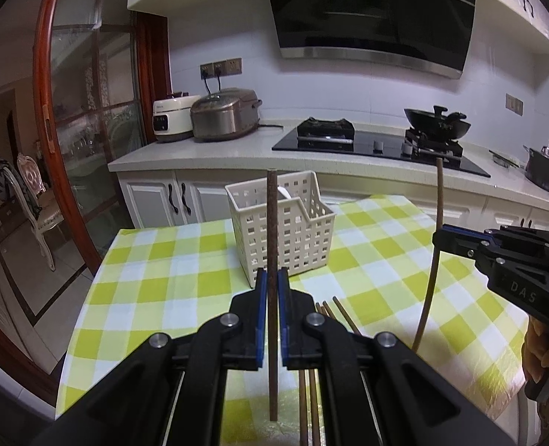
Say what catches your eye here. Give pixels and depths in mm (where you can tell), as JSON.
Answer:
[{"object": "green-checked tablecloth", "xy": [154, 271], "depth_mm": 390}, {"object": "kitchen counter", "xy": [214, 152], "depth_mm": 746}, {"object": "wood-framed glass door", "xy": [50, 129]}, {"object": "black gas hob", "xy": [371, 142]}, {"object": "wok", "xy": [437, 122], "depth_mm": 611}, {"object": "white perforated utensil basket", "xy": [284, 223], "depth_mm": 311}]

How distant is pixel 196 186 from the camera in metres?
0.798

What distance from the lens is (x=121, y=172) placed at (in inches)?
33.94

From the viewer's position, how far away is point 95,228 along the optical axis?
0.937 metres

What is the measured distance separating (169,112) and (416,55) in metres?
1.187

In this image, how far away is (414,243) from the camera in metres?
0.427

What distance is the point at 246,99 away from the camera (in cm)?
87.3

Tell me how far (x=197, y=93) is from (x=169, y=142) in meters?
0.387

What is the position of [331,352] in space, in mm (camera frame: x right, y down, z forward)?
(18, 40, 61)

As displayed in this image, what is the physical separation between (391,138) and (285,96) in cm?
57.2

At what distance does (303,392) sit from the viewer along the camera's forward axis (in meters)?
0.210

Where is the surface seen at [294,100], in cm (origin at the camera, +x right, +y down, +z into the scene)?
(10.5, -63.2, 106.9)

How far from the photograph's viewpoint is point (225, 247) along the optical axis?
44.8 centimetres

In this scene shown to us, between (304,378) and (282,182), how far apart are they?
0.937 ft

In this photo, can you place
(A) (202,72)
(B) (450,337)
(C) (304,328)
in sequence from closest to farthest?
(C) (304,328)
(B) (450,337)
(A) (202,72)

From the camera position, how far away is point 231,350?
0.067 m

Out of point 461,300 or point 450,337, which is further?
point 461,300

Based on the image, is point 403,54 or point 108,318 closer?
point 108,318
